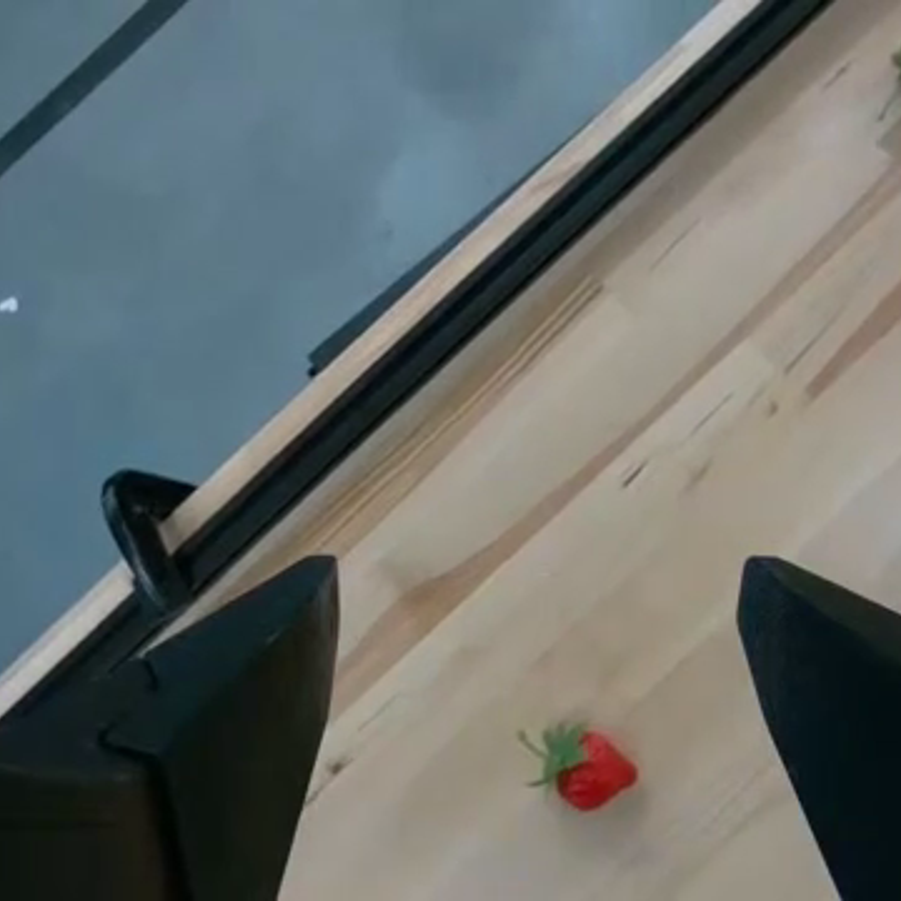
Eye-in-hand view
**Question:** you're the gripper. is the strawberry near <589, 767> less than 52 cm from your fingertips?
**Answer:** Yep.

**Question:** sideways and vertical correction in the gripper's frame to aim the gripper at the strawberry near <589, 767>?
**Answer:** 3.4 cm to the right; 18.6 cm down.

